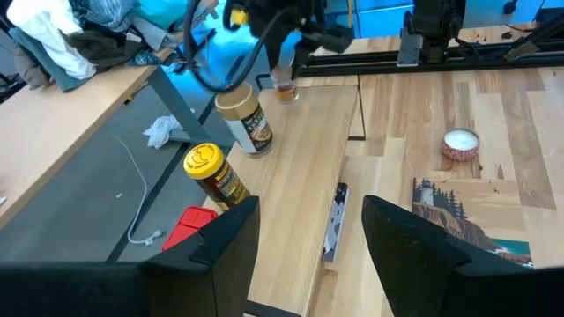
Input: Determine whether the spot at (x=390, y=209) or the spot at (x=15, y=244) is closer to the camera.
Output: the spot at (x=390, y=209)
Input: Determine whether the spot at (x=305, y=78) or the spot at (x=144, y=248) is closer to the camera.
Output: the spot at (x=305, y=78)
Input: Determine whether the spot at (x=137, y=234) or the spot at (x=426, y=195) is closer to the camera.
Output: the spot at (x=426, y=195)
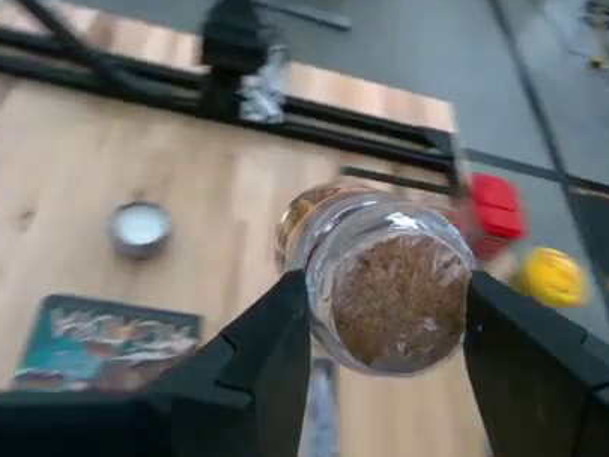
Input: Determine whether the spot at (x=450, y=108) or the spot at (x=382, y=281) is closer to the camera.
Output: the spot at (x=382, y=281)
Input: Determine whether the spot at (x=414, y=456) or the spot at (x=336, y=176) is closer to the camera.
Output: the spot at (x=414, y=456)
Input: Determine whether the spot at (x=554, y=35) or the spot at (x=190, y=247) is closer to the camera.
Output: the spot at (x=190, y=247)
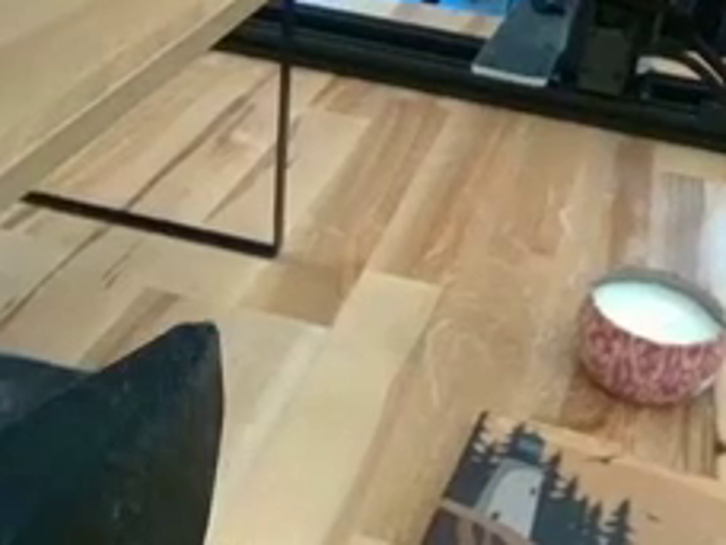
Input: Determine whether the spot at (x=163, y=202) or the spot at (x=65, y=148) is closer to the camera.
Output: the spot at (x=65, y=148)
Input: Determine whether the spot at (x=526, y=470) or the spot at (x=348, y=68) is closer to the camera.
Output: the spot at (x=526, y=470)
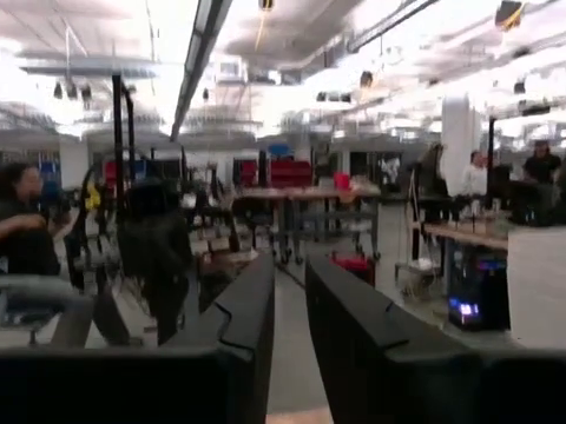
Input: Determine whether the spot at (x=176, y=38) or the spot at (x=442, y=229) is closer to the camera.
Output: the spot at (x=442, y=229)
